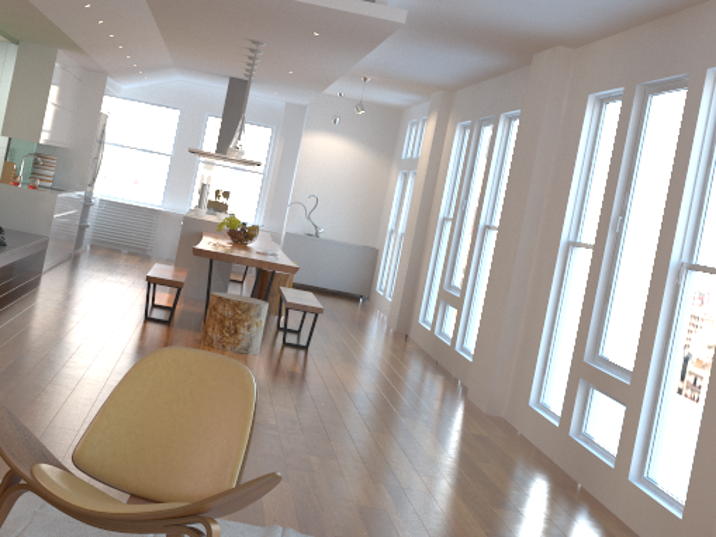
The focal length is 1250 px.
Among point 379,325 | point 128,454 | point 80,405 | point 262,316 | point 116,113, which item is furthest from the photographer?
point 116,113

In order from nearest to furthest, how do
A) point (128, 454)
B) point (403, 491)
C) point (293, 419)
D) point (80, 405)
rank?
point (128, 454) → point (403, 491) → point (80, 405) → point (293, 419)

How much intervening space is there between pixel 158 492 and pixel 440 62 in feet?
25.6

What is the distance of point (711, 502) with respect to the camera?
542 centimetres

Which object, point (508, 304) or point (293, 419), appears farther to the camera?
point (508, 304)

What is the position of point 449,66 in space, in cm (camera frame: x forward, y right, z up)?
(1140, 84, 186)

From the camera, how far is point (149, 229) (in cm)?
1779

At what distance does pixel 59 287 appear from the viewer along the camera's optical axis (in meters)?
11.7

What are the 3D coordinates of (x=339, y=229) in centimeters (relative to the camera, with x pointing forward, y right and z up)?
(1754, -26, 55)

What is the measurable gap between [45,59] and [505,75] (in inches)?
186

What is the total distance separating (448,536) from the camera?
17.7ft

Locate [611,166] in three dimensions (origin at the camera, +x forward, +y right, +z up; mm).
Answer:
(7601, 1543, 624)

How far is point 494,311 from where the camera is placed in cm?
937

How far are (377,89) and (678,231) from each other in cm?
897

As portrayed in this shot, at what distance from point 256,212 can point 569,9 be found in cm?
1096

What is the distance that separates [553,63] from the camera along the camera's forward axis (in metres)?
8.94

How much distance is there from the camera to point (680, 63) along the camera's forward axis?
6720 mm

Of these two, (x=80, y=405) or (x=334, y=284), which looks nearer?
(x=80, y=405)

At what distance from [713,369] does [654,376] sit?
788 millimetres

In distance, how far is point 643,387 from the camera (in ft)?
21.1

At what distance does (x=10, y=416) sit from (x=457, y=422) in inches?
196

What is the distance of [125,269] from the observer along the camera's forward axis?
48.8 feet
